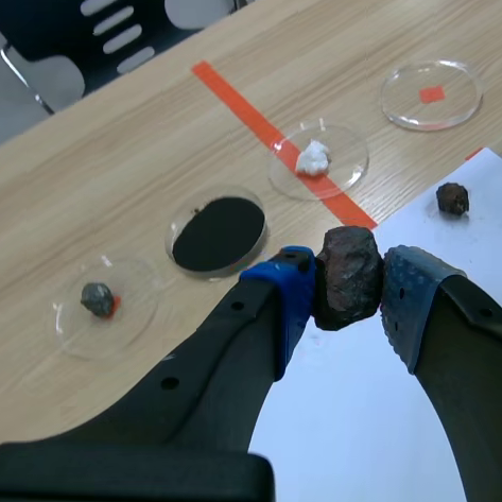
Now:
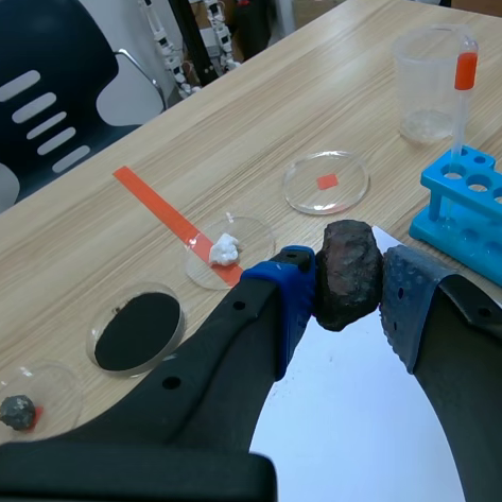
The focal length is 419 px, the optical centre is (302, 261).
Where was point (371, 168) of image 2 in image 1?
[485, 83]
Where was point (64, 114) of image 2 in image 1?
[131, 9]
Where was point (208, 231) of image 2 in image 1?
[294, 138]
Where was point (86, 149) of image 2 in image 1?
[151, 50]
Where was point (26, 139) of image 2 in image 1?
[92, 34]
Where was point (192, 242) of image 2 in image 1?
[277, 147]
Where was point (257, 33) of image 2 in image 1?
out of view
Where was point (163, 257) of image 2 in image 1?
[245, 160]
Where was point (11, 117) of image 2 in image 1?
[79, 7]
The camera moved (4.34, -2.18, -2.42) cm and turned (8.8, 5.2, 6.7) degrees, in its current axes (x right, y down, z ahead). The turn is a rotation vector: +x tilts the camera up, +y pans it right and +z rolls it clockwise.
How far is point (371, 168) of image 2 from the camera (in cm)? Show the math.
Same point in image 1: (485, 83)
Lens distortion: small
Without the rotation = (485, 83) rotated by (-8.8, -5.2, -6.7) degrees = (417, 143)
Disparity in x = 417 − 371 = 46 px
Pixels from centre = 417 − 302 = 115 px
Depth = (focal length × move right − pixels from centre × move ahead) ÷ disparity = (419 × 4.34 − 115 × (-2.42)) ÷ 46 = (1818.46 − (-278.3)) ÷ 46 = 2096.76 ÷ 46 = 45.6 cm
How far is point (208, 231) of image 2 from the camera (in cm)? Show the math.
Same point in image 1: (294, 138)
Lens distortion: small
Without the rotation = (294, 138) rotated by (-8.8, -5.2, -6.7) degrees = (246, 209)
Disparity in x = 246 − 208 = 38 px
Pixels from centre = 246 − 302 = -56 px
Depth = (focal length × move right − pixels from centre × move ahead) ÷ disparity = (419 × 4.34 − (-56) × (-2.42)) ÷ 38 = (1818.46 − 135.52) ÷ 38 = 1682.94 ÷ 38 = 44.3 cm
